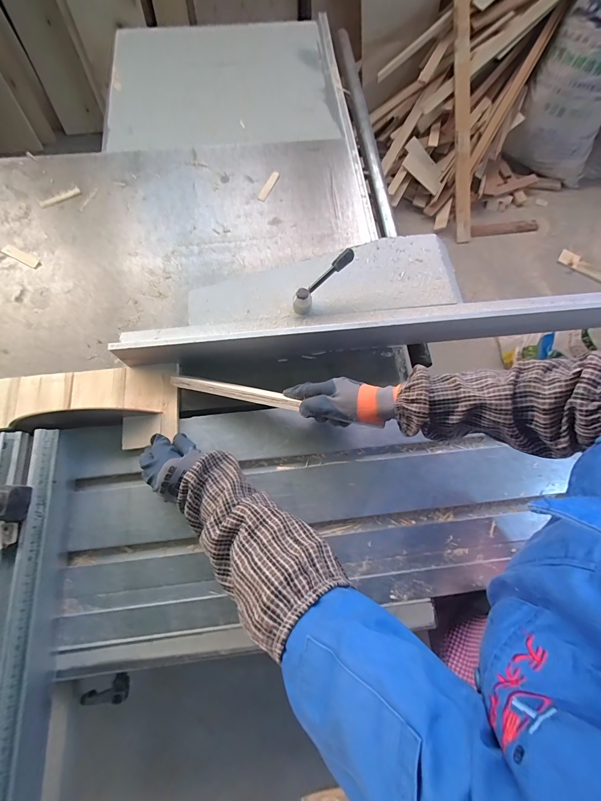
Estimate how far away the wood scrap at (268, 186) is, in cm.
70.7
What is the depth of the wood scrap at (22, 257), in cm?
65.0
